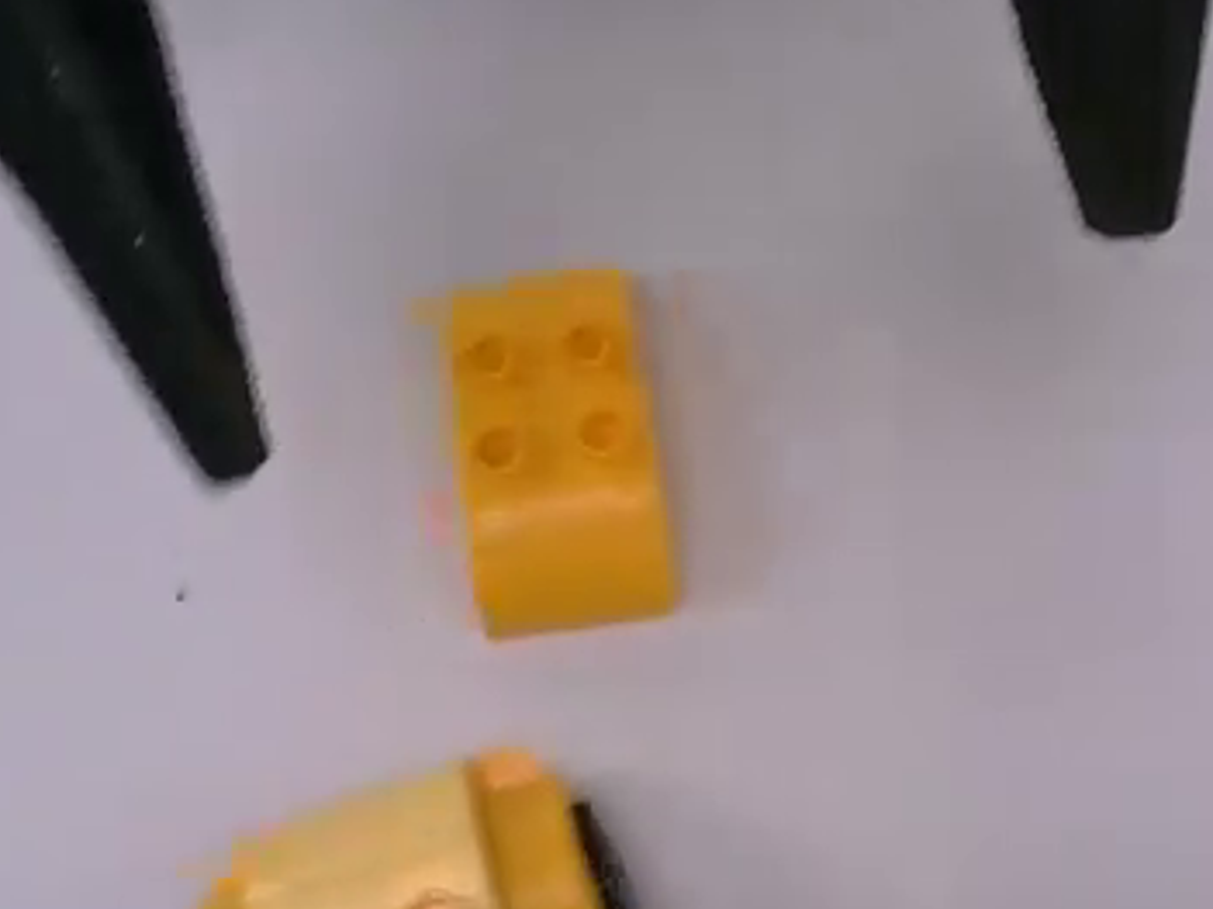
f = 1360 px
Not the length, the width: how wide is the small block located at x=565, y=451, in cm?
3.2
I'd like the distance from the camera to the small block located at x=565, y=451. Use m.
0.212
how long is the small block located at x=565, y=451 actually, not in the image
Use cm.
6.0
